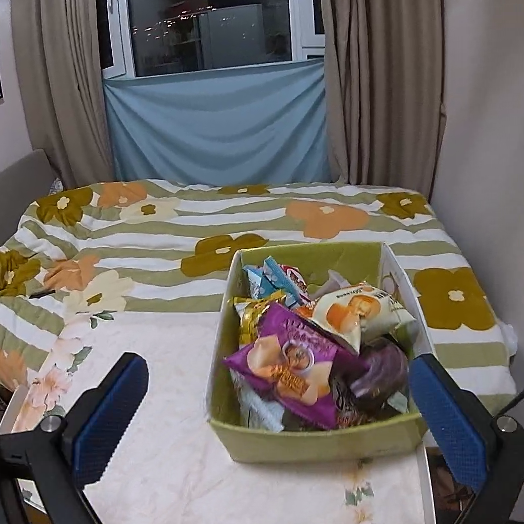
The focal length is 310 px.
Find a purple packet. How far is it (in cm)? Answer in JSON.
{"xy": [288, 364], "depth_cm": 29.8}
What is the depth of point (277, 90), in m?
1.37
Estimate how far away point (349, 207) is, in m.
1.13
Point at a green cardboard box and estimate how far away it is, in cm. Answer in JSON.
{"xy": [360, 262], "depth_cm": 51.0}
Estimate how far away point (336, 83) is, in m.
1.16
